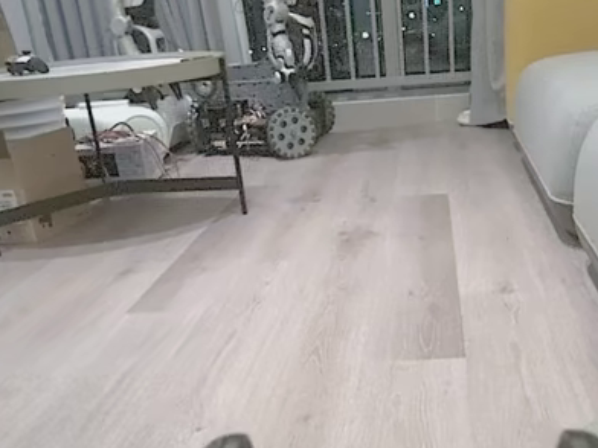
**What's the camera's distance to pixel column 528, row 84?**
237.8 cm

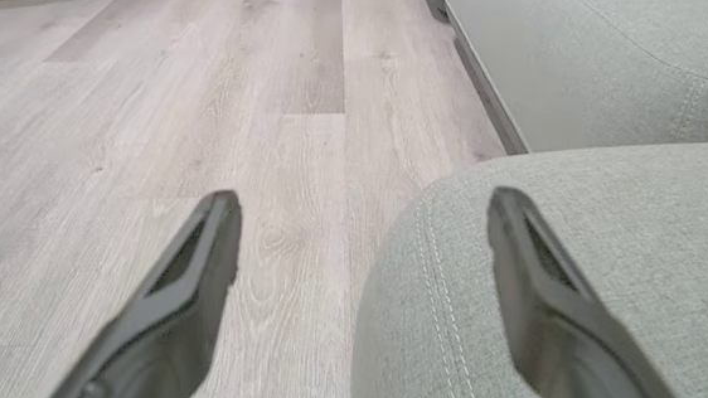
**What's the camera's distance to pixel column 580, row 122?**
69.9 cm

